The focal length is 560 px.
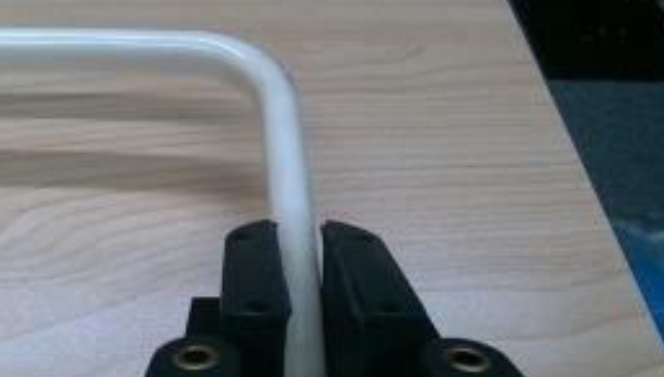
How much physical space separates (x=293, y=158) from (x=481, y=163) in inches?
3.05

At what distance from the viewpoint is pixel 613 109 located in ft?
3.991

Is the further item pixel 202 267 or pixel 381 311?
pixel 202 267

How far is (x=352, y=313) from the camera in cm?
7.9

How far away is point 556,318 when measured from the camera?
0.160 meters

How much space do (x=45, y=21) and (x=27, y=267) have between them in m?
0.106

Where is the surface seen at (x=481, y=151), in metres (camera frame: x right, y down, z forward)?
(0.048, -0.012, 0.193)

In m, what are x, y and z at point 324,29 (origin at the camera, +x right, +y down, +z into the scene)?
(-0.004, -0.060, 0.220)

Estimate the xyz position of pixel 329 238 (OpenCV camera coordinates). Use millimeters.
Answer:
(-1, 9, 102)

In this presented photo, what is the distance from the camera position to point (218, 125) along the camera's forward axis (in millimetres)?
185

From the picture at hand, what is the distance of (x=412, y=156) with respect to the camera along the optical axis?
0.188 metres

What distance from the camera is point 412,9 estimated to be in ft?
0.766

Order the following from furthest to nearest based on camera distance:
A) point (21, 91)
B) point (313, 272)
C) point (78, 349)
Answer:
point (21, 91) > point (78, 349) > point (313, 272)

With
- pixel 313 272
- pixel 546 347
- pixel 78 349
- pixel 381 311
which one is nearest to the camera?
pixel 381 311

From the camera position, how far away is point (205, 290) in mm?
149

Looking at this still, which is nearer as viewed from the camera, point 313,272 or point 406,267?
point 313,272

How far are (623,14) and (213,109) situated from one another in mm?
1383

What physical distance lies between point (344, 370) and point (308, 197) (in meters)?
0.055

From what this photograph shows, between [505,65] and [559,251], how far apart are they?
0.257ft

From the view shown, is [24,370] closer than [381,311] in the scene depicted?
No

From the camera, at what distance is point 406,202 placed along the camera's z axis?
0.578 feet

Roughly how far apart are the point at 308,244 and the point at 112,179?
0.264ft

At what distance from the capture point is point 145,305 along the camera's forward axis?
0.472 feet
